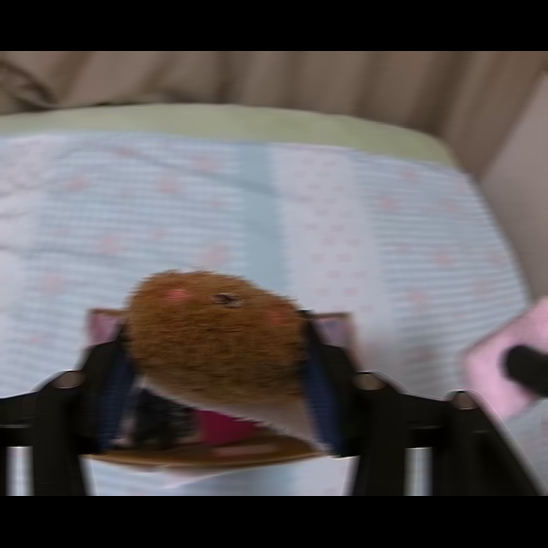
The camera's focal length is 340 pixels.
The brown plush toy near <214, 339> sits four inches from the camera.
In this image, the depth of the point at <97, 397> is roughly three inches.
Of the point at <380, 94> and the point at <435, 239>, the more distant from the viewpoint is the point at <380, 94>.
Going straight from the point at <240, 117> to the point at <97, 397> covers twenty-nine inches.
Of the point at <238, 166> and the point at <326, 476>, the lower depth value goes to the point at <326, 476>.
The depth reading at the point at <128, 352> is four inches.
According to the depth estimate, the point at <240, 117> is twenty-eight inches from the camera.
